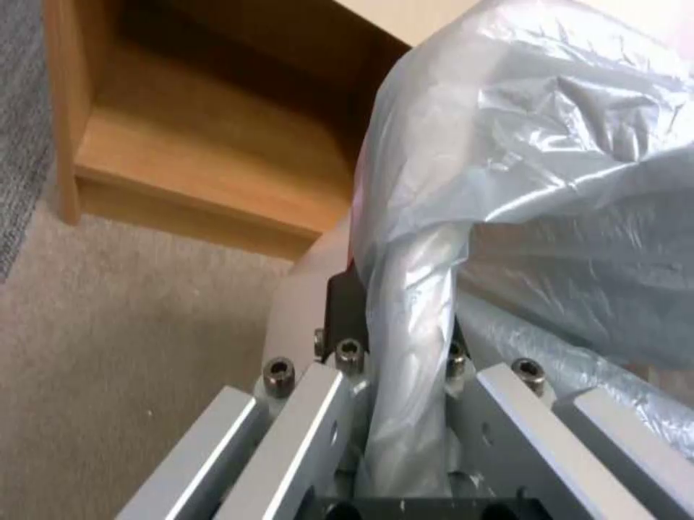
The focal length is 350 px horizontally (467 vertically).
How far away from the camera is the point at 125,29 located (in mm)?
466

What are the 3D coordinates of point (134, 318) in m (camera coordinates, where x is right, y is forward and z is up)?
(-0.224, 0.371, -0.048)

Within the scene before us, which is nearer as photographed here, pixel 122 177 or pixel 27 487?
pixel 27 487

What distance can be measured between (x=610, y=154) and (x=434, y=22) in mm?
237

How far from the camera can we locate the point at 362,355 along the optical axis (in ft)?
0.344

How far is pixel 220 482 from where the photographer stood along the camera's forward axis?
7.3 cm

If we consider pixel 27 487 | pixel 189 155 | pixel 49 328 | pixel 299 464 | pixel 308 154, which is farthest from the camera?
pixel 308 154

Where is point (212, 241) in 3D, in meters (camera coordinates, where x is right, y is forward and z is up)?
(-0.172, 0.453, 0.015)

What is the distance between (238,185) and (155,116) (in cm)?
11.3

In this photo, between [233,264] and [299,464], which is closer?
[299,464]

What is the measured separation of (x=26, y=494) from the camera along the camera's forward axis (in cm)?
27.5

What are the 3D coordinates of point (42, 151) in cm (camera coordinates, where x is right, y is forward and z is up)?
(-35.5, 41.0, 9.2)

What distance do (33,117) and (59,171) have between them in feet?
0.453

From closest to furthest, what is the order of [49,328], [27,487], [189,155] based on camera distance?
[27,487] < [49,328] < [189,155]

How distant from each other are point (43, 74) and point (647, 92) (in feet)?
2.032

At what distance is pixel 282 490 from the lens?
6.4 cm

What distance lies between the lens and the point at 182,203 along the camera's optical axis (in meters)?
0.394

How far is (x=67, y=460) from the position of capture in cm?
29.5

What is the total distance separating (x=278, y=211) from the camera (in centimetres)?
44.5

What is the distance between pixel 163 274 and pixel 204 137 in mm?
137

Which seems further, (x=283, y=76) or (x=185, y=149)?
(x=283, y=76)

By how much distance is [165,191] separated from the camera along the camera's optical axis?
1.251 ft

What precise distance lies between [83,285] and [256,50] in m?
0.387
